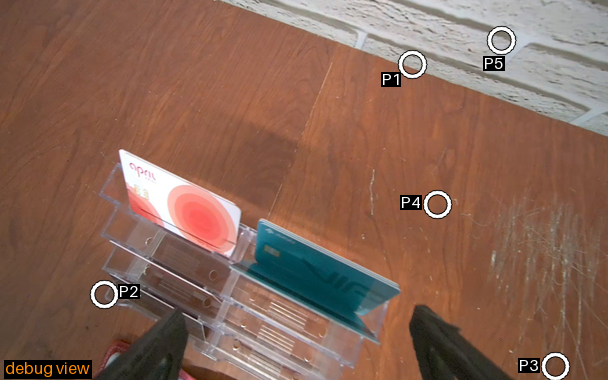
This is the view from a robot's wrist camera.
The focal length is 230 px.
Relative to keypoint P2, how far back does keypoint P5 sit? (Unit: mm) 49
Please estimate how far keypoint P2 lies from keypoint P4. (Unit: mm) 362
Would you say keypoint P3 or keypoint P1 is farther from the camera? keypoint P1
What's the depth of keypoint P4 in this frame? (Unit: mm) 268
